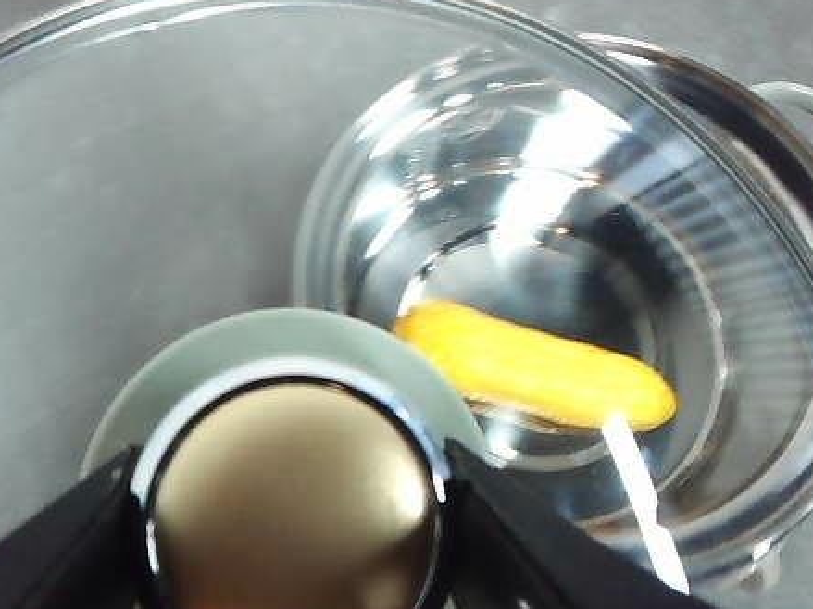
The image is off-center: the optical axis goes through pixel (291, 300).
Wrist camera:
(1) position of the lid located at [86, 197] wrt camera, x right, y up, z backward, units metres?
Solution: (-0.128, 0.065, -0.523)
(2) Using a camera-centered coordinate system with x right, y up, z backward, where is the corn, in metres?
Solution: (0.127, -0.038, -0.393)
